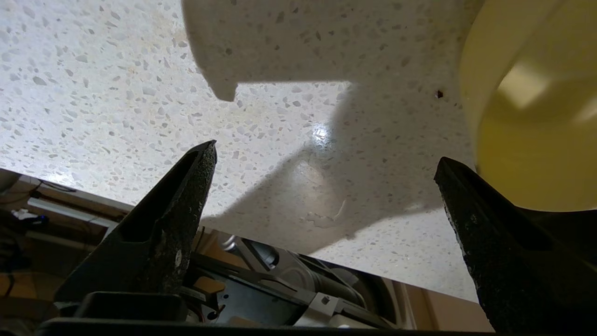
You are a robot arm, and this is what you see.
Comparing how far the point at (350, 206) and the point at (348, 56) are from the camera, the nearer is the point at (348, 56).
The point at (545, 253) sits 7.2 centimeters from the camera.
The camera sees the point at (54, 115) at a depth of 15.0 centimeters.
Relative to the camera, the point at (223, 35) sits at a depth of 12.7 centimeters.
The point at (234, 36) lies at roughly 12.8 centimeters from the camera.
In this image, the depth of the point at (101, 93) is roughly 14.3 centimeters.
